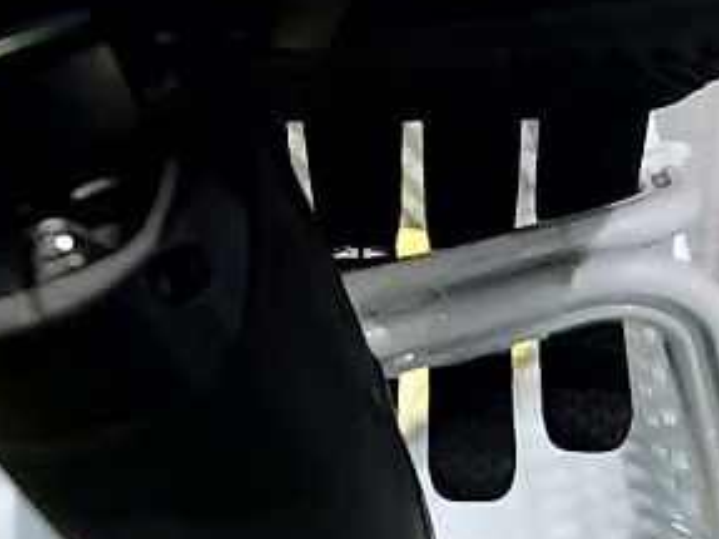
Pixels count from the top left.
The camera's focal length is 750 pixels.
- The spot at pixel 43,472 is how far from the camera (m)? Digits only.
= 0.062
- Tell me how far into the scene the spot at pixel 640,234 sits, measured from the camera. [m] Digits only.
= 0.102
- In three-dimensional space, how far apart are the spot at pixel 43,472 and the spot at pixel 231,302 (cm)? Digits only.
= 2.1
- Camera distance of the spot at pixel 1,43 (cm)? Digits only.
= 5.7
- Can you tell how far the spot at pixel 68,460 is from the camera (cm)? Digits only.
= 6.1
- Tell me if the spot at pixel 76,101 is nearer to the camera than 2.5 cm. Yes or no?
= no
